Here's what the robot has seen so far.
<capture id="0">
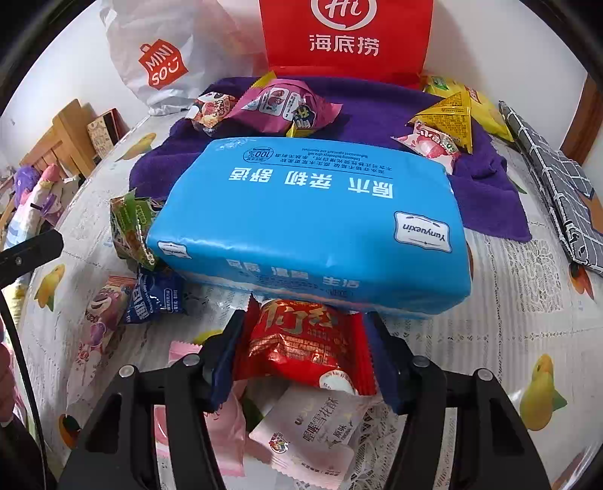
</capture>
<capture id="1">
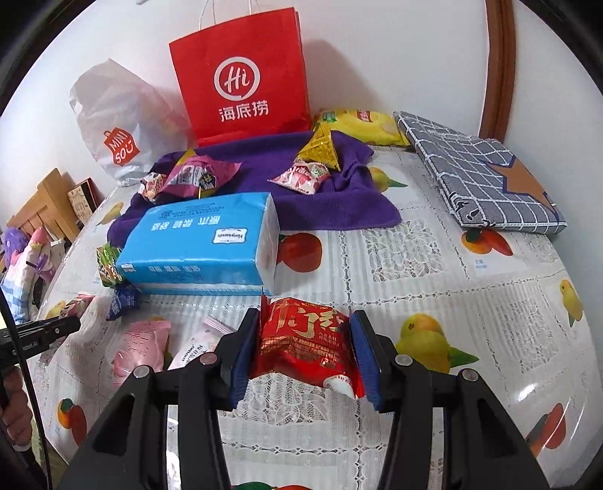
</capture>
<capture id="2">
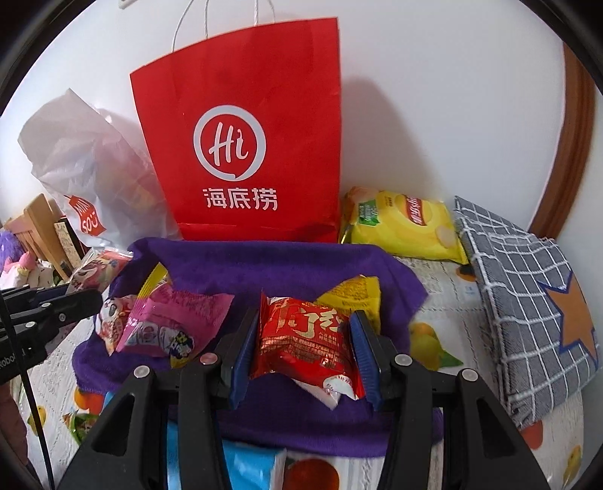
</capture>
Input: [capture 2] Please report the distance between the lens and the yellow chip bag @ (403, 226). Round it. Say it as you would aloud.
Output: eleven inches
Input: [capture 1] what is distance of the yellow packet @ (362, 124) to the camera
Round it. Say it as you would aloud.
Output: fifteen inches
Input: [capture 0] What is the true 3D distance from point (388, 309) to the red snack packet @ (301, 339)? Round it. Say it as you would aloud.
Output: two inches
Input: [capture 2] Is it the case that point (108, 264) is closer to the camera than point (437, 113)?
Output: yes
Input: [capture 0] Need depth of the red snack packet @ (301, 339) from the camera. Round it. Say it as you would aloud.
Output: four inches
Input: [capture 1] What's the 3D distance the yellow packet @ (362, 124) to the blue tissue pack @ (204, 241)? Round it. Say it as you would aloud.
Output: fourteen inches
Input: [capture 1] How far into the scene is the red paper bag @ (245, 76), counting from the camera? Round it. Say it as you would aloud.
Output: eleven inches
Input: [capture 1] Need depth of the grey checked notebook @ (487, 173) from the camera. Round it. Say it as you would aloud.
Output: eleven inches
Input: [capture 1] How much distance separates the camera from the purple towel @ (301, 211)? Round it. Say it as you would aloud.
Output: nine inches
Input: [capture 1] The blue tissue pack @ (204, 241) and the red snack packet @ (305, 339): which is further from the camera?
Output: the blue tissue pack
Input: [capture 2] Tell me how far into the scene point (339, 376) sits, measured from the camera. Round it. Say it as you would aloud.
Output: three inches
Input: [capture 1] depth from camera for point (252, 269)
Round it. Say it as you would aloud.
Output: six inches
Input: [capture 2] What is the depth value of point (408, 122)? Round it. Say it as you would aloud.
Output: eleven inches
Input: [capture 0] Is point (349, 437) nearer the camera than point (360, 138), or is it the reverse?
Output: point (349, 437)
